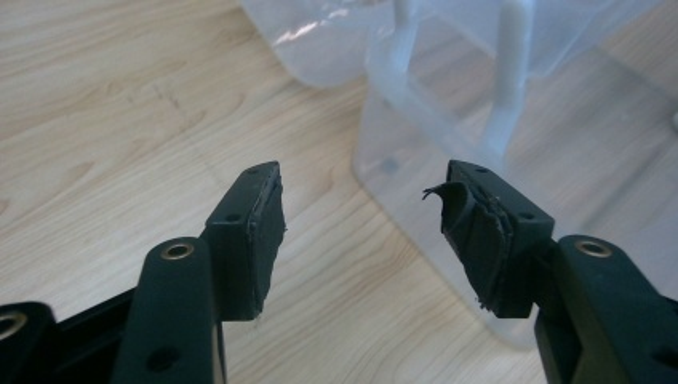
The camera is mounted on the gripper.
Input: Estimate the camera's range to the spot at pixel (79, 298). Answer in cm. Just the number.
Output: 19.1
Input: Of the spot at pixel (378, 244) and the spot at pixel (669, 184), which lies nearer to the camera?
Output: spot at pixel (378, 244)
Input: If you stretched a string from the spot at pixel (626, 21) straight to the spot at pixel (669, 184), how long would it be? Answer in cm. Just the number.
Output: 21.9
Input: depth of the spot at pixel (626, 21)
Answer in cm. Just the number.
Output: 38.0
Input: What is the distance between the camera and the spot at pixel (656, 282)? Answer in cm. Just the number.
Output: 22.9
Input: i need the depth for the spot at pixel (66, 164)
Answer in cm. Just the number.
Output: 22.9
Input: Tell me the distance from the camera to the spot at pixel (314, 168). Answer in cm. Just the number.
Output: 24.7
